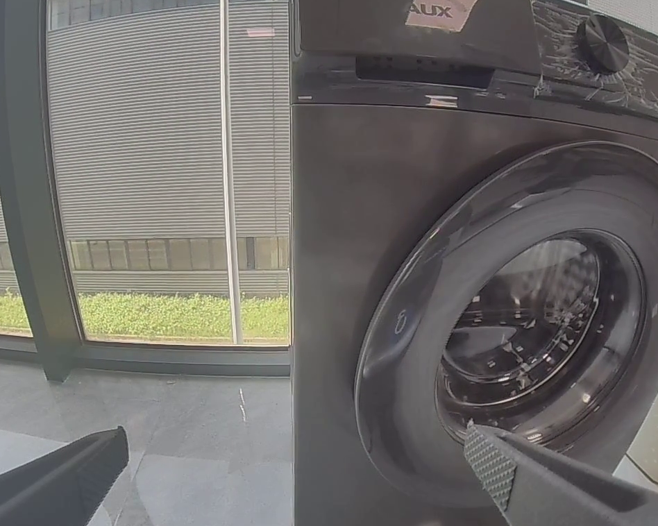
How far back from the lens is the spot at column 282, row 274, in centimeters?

about 101.9cm

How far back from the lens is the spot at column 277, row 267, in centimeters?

about 101.0cm

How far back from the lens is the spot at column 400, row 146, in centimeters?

about 29.2cm

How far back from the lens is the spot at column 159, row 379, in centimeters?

about 99.6cm

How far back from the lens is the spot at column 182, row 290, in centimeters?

about 100.9cm

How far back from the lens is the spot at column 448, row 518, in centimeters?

about 49.0cm

